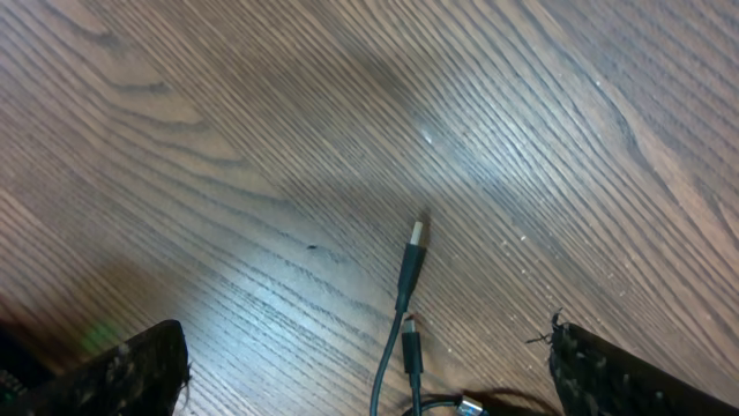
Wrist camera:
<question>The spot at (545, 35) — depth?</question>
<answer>Roughly 187 millimeters</answer>
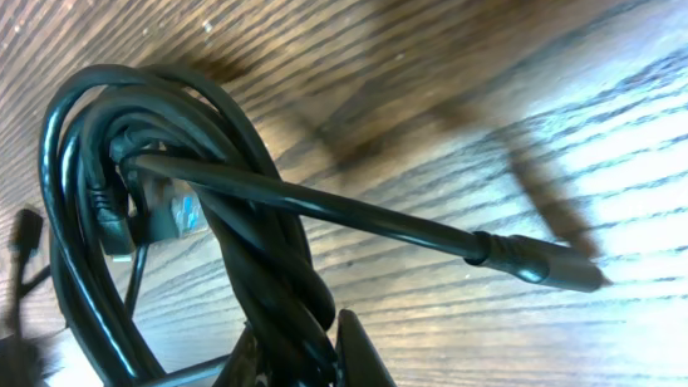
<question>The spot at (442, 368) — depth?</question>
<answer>Roughly 160 millimeters</answer>
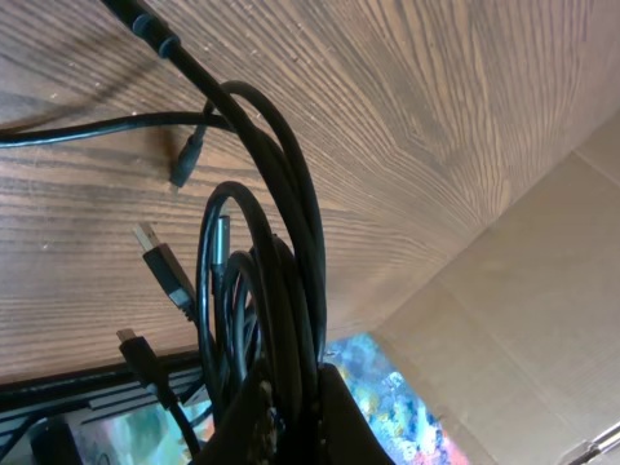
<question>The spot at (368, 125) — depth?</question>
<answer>Roughly 302 millimeters</answer>
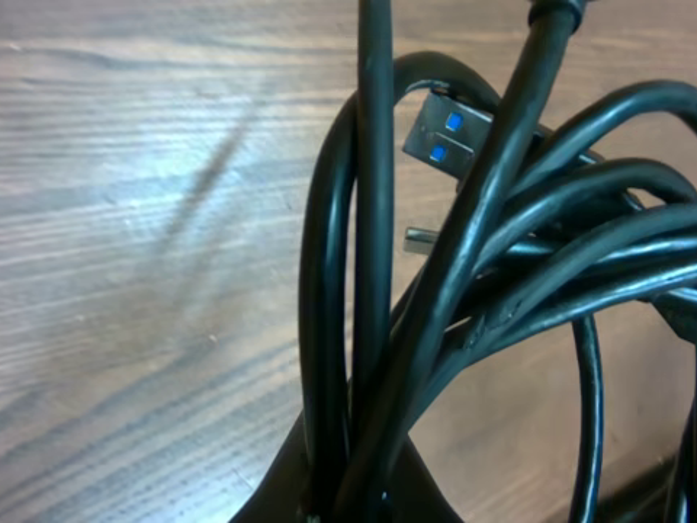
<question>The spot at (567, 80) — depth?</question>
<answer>Roughly 366 millimeters</answer>
